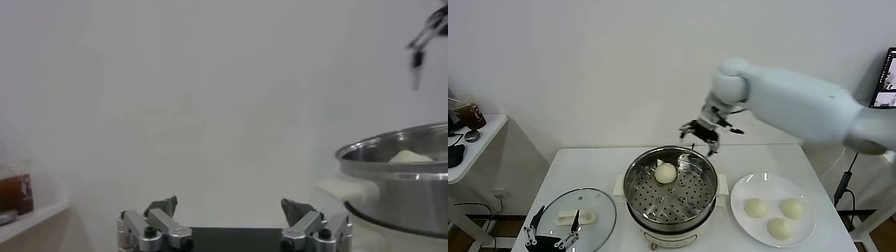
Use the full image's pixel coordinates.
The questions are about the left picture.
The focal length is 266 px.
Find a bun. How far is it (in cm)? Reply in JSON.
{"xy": [409, 155], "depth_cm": 41.3}
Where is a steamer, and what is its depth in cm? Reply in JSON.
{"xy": [412, 182], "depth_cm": 26.9}
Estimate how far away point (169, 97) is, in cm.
68.4
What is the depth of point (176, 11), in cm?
66.7
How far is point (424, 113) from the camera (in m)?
0.705
